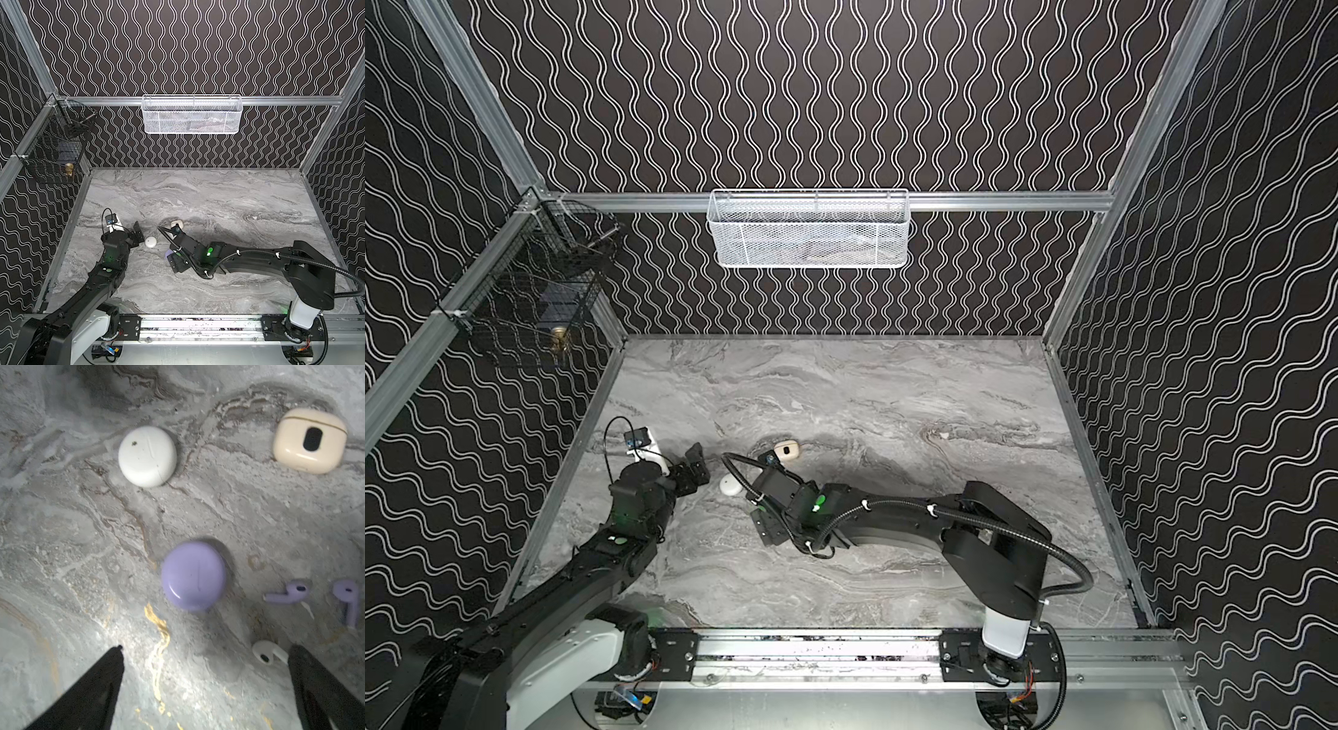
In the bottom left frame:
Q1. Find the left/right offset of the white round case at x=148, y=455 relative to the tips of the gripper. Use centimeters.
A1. left 5

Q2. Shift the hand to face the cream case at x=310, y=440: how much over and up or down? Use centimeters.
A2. right 8, up 8

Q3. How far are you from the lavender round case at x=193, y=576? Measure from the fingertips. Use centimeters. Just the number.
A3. 6

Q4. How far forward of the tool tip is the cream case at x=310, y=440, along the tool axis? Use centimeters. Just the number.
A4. 11

